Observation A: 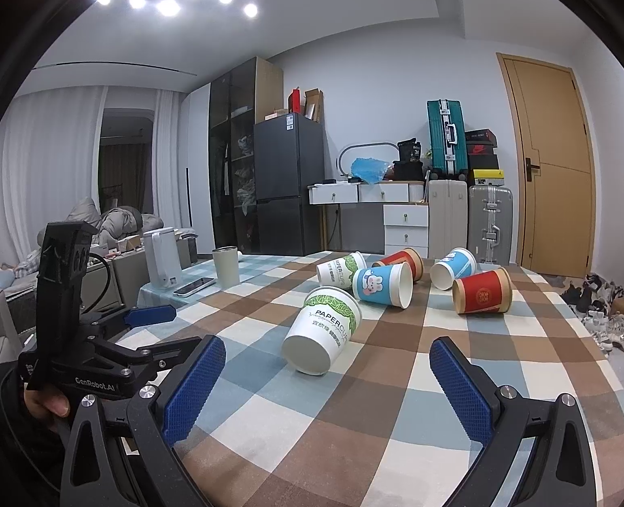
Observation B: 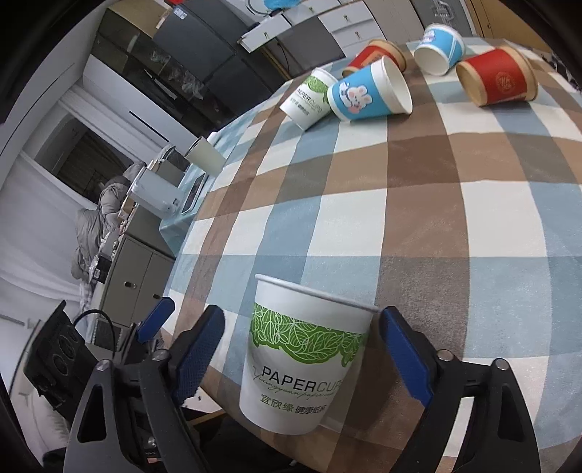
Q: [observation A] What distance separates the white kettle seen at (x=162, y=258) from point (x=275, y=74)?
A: Between the white kettle seen at (x=162, y=258) and point (x=275, y=74), the distance is 2.69 metres.
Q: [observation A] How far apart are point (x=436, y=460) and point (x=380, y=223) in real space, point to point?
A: The Euclidean distance from point (x=436, y=460) to point (x=380, y=223) measures 2.29 metres.
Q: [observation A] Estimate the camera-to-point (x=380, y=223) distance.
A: Measured from the camera, point (x=380, y=223) is 2.29 metres away.
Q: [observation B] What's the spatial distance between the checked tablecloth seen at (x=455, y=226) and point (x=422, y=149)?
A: The straight-line distance between the checked tablecloth seen at (x=455, y=226) and point (x=422, y=149) is 0.09 metres.
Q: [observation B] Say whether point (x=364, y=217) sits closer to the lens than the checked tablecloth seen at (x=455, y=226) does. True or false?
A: false
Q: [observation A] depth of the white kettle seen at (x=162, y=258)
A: The white kettle seen at (x=162, y=258) has a depth from the camera of 0.81 metres.
